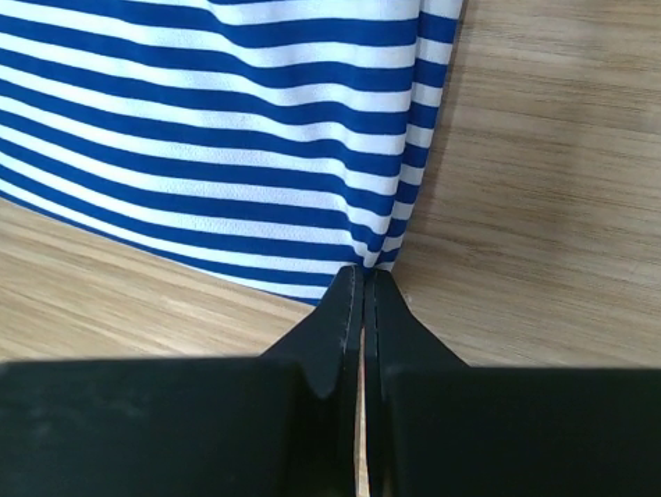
If I'm looking through this camera, how far away is the spot at pixel (x=231, y=16)?
[A] 13.0 cm
[B] 25.5 cm
=> A
If I'm looking through this camera, how far away is the spot at pixel (x=426, y=24)?
[A] 11.6 cm
[B] 21.4 cm
=> A
If I'm looking through this camera, how far away is the spot at pixel (x=347, y=286)?
[A] 12.6 cm
[B] 7.2 cm
=> A
If I'm looking through this camera, how far away is the spot at pixel (x=67, y=73)?
[A] 26.3 cm
[B] 16.9 cm
=> B
If I'm looking through this camera, how far away is the spot at pixel (x=515, y=82)?
[A] 11.7 cm
[B] 17.7 cm
=> A
If I'm looking through this camera, how far away is the spot at pixel (x=411, y=234)?
[A] 14.4 cm
[B] 7.8 cm
=> A
